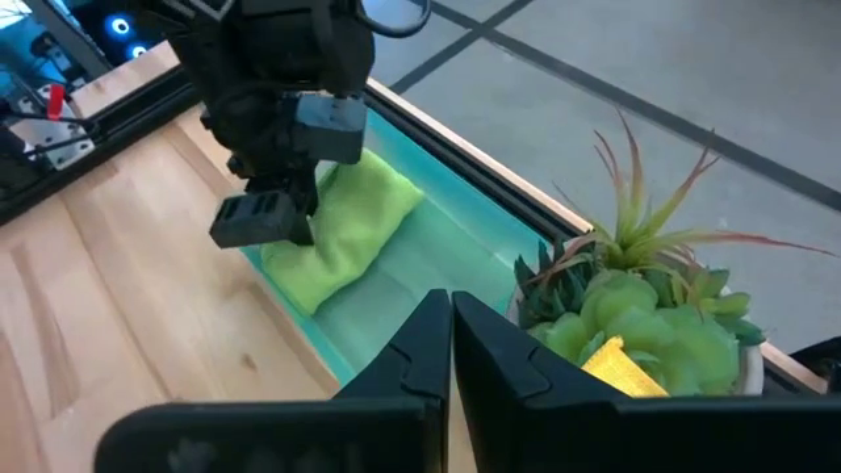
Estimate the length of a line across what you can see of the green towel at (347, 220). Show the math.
Real size ≈ 15.7 cm
Edges: (283, 292), (393, 170)
Size in the image = √((393 − 283)² + (292 − 170)²) = 164 px
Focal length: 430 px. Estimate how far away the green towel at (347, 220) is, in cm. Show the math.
Depth = focal length × real size / size in the image = 430 × 15.7 / 164 = 41.2 cm
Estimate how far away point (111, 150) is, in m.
0.549
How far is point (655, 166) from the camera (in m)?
1.472
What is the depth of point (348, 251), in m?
0.403
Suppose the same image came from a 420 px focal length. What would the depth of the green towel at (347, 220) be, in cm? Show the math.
Depth = focal length × real size / size in the image = 420 × 15.7 / 164 = 40.2 cm
